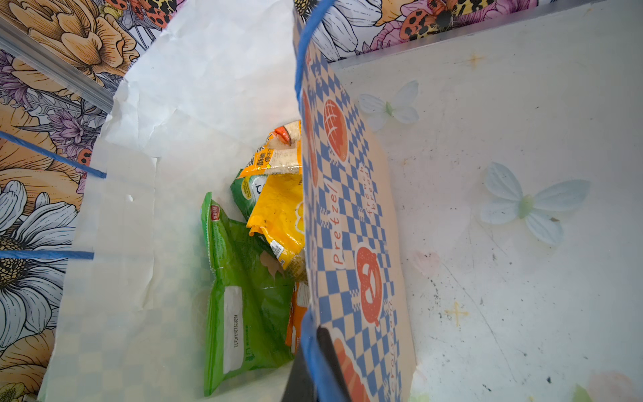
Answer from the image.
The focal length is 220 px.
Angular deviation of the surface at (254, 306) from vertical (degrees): 17
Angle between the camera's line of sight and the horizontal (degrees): 62
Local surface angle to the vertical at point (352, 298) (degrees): 8
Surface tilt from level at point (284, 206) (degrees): 26
